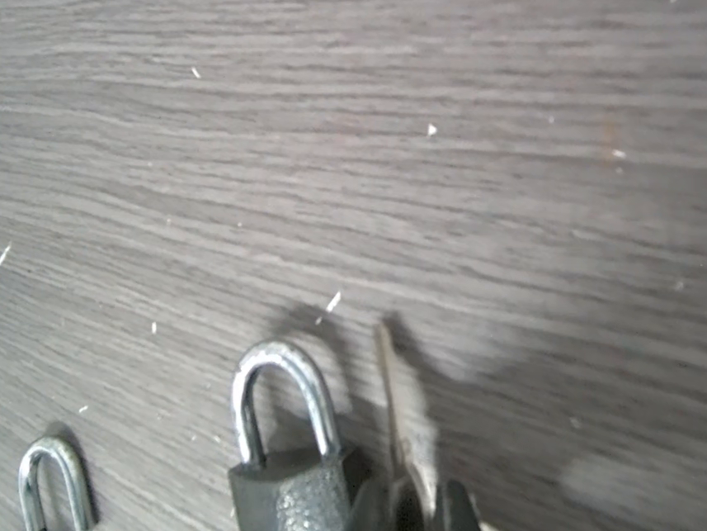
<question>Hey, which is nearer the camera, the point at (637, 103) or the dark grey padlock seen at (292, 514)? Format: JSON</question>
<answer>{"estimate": "point at (637, 103)"}</answer>
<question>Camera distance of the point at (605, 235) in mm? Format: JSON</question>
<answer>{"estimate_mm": 85}</answer>
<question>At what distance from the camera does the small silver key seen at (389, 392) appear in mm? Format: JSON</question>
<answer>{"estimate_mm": 113}</answer>
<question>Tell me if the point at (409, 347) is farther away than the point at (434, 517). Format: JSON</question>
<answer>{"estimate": true}</answer>
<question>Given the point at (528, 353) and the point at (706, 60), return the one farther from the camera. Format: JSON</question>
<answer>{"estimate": "point at (528, 353)"}</answer>
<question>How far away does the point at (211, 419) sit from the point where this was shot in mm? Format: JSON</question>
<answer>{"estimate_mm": 146}</answer>
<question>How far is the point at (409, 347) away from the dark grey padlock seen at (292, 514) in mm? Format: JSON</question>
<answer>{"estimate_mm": 38}</answer>
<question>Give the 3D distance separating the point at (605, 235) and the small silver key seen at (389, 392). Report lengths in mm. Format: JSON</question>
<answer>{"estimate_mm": 51}</answer>
